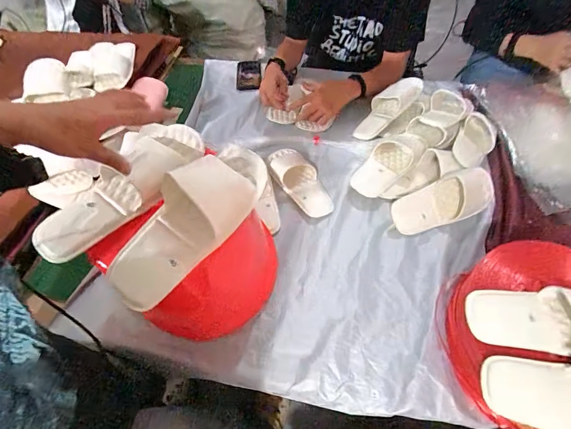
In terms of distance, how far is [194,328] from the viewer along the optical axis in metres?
0.636

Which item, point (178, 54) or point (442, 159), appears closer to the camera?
point (442, 159)

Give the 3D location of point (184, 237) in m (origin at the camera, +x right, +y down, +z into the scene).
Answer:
(-0.136, 0.030, 0.443)

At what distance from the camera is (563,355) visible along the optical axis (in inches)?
18.03

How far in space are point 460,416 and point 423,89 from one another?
75.0cm

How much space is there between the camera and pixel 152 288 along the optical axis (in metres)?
0.422

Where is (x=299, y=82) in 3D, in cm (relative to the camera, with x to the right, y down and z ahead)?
(4.3, -40.3, 100.5)

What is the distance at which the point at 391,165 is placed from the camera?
80.9 cm

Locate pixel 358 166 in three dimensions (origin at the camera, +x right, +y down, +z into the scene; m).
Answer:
(0.181, -0.118, 0.813)

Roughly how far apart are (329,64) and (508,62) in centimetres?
59.5

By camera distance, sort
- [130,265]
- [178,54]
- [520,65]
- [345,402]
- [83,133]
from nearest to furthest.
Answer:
[83,133] → [130,265] → [345,402] → [520,65] → [178,54]

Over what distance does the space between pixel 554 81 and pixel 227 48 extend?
5.588ft

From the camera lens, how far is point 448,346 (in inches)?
23.01

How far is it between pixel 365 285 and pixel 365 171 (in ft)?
0.926

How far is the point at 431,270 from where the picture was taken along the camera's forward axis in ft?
2.221

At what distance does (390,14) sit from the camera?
3.130ft

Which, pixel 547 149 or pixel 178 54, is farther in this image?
pixel 178 54

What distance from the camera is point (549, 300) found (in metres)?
0.491

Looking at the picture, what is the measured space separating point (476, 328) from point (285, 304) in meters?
0.331

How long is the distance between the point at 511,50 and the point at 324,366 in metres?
1.058

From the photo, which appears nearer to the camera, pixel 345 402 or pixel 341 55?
pixel 345 402

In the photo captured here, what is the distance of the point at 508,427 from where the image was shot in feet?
1.668

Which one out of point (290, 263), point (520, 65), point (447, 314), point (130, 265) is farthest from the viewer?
point (520, 65)
